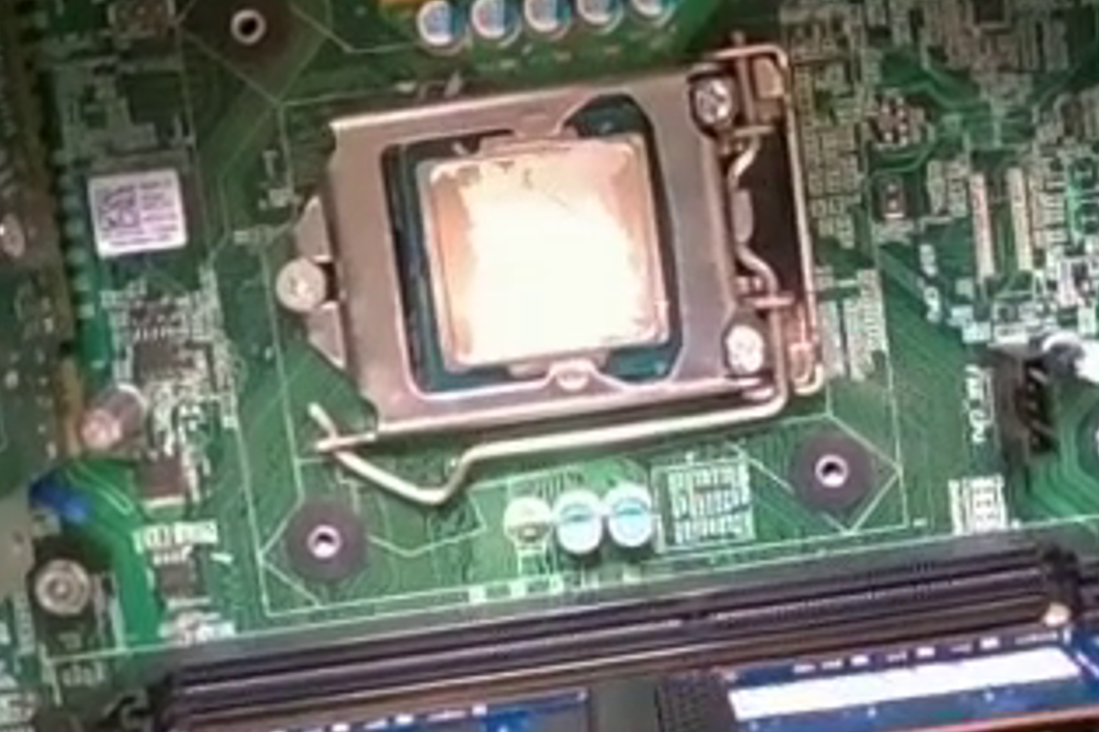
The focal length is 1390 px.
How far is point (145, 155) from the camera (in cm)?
19.8
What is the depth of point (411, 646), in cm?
19.8
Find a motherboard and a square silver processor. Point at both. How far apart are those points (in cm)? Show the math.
Motherboard: at (390, 29), depth ≈ 19.6 cm
Square silver processor: at (547, 264), depth ≈ 19.5 cm
Gap across the image ≈ 4.0 cm
Depth gap = 19.6 − 19.5 = 0.1 cm
Total distance = √(gap across the image² + depth gap²) = √(4.0² + 0.1²) = 4.0 cm
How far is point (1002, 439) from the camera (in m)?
0.20
